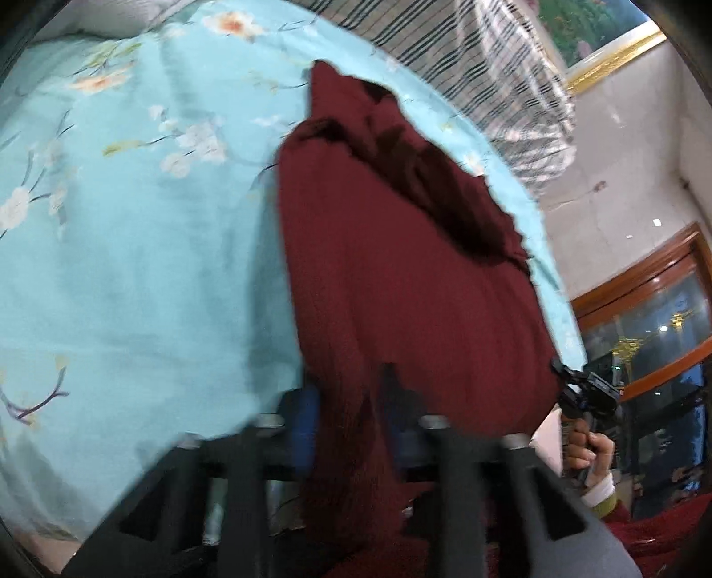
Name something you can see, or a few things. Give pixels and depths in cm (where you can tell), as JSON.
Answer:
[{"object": "dark red garment", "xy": [392, 275]}, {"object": "wooden-framed cabinet", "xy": [658, 320]}, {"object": "light blue floral bedsheet", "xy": [133, 222], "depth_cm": 11.1}]

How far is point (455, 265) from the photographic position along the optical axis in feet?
0.941

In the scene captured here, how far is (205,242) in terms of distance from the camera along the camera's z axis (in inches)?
5.42

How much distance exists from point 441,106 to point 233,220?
645 millimetres

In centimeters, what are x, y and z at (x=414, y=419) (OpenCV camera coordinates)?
(2.1, 3.9, 8.0)

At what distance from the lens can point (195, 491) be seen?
5.1 cm

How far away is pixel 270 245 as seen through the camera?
6.52 inches

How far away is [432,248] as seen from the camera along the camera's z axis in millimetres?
271

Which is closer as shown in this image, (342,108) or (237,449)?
(237,449)

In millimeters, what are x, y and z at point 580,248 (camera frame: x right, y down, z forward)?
(1694, -371, 1468)

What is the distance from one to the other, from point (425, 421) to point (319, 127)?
0.875 ft

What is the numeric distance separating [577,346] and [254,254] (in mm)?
966

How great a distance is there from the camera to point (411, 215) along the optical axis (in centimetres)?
27.4

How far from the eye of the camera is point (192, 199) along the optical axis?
0.140 m

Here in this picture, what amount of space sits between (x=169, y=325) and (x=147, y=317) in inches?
0.50

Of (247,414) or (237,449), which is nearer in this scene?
(237,449)

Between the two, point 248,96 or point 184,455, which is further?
point 248,96

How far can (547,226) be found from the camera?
4.998 ft
